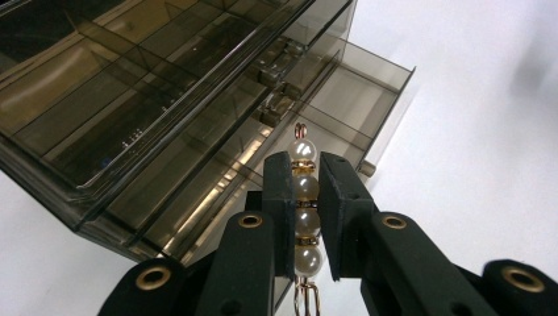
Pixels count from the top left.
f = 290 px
(1) So how far away from us is pixel (x=145, y=200) in this picture?
(A) 11.5 centimeters
(B) 6.3 centimeters
Solution: A
(2) Is pixel (x=129, y=256) nearer the camera than pixel (x=477, y=195) is?
(A) Yes
(B) No
Solution: A
(3) Please determine how far apart pixel (x=252, y=38) and pixel (x=538, y=215) are.
(A) 13.4 centimeters
(B) 23.5 centimeters
Solution: B
